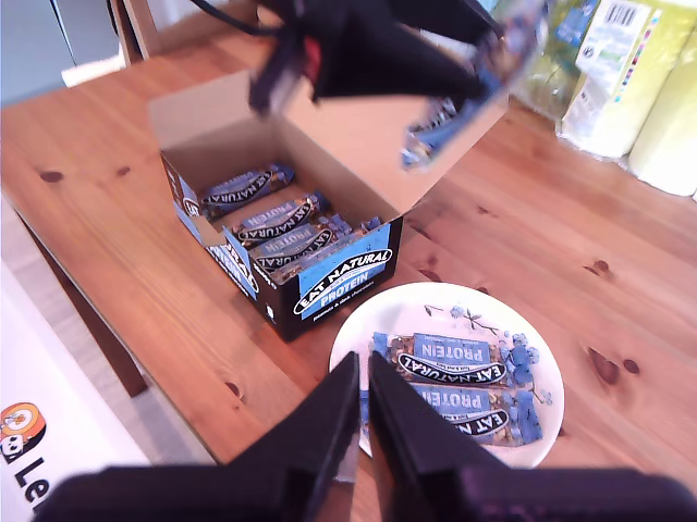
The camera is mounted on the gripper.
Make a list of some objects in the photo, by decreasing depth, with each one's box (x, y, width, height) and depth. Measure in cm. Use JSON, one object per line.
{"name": "open cardboard box", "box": [150, 73, 355, 266], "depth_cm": 56.9}
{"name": "white plate", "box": [329, 283, 235, 185], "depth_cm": 47.9}

